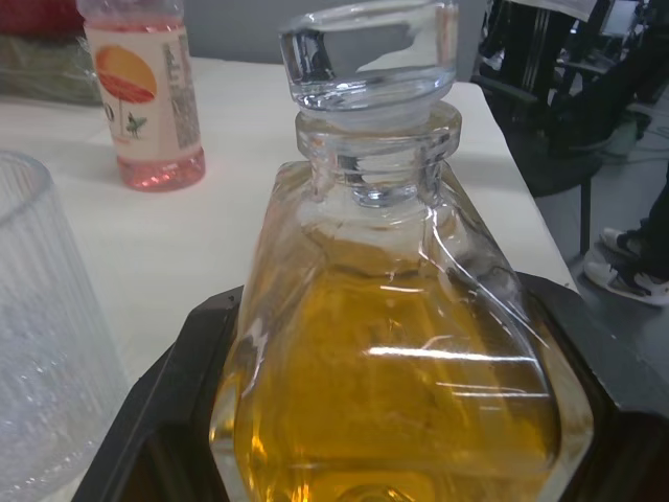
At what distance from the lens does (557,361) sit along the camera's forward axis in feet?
0.204

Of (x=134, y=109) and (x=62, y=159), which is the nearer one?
(x=134, y=109)

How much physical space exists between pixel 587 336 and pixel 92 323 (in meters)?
0.135

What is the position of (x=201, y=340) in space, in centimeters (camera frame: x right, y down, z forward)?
(-2.1, 1.4, 6.7)

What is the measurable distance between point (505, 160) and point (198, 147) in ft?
0.901

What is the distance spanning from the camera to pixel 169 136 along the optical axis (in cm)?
27.8

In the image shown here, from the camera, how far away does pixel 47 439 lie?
0.123m

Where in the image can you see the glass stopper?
[371, 51]

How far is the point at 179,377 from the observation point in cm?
6.1

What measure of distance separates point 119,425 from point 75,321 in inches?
3.06

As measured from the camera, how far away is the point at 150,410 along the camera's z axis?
0.058 meters

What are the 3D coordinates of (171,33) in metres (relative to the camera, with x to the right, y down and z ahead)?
(-0.099, -0.133, 0.251)

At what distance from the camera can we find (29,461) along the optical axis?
4.77 inches

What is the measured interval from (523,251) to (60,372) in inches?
9.91

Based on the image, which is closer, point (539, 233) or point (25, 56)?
point (539, 233)

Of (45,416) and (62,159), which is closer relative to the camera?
(45,416)

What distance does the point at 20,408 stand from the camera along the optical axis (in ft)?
0.367

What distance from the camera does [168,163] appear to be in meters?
0.286

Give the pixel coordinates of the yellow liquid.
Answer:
[396,407]
